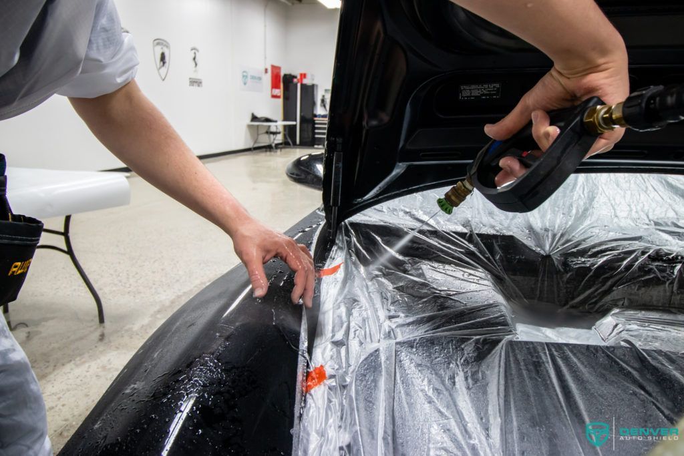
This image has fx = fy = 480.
Depth estimate for the black tool handle, please.
18.2 inches.

Tell me if pixel <499, 43> is beyond 10 inches from the camera.
Yes.

What is the depth value of pixel <271, 378>?
19.5 inches.

how far apart pixel <322, 304> and pixel <463, 48>
15.7 inches.

Compute the norm of the vector from pixel <271, 378> to the black tool handle seen at <538, 167>.
13.5 inches.

Tell me the distance from the viewpoint to pixel <463, 48>.
25.7 inches.

What's the depth of pixel <322, 304> in this frame?
24.9 inches.

